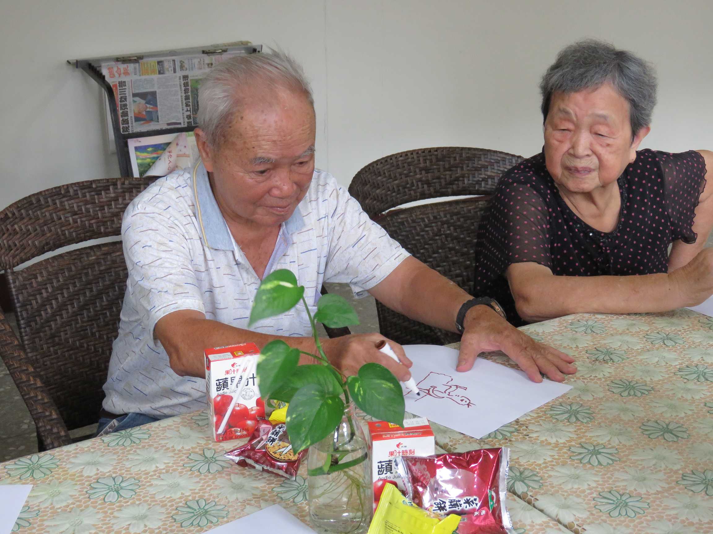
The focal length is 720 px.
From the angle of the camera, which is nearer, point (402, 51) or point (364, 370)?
point (364, 370)

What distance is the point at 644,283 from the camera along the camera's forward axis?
60.8 inches

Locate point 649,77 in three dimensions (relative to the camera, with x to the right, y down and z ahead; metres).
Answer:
(0.70, -0.45, 1.72)

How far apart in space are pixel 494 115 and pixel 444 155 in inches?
96.1

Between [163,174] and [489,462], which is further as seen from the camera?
[163,174]

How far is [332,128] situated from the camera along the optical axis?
3865 millimetres

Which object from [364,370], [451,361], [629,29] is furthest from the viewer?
[629,29]

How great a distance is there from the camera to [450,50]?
4.10 metres

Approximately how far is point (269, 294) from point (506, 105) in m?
3.92

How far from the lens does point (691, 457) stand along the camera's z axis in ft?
3.38

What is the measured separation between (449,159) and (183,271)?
3.07 ft

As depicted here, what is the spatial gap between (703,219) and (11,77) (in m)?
2.75

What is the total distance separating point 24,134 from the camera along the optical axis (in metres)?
3.18

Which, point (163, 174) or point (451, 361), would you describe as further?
point (163, 174)

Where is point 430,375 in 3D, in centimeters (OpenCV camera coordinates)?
(13, 20, 129)

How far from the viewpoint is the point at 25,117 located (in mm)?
3158

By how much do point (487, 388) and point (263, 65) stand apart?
747mm

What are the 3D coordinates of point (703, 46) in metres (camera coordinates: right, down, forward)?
(2.39, -1.52, 4.96)

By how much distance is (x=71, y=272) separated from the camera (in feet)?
5.28

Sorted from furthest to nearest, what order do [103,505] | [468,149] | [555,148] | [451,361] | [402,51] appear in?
[402,51]
[468,149]
[555,148]
[451,361]
[103,505]

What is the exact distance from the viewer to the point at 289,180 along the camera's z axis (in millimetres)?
1457

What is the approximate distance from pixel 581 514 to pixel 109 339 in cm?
116

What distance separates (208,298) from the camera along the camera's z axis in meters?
1.57
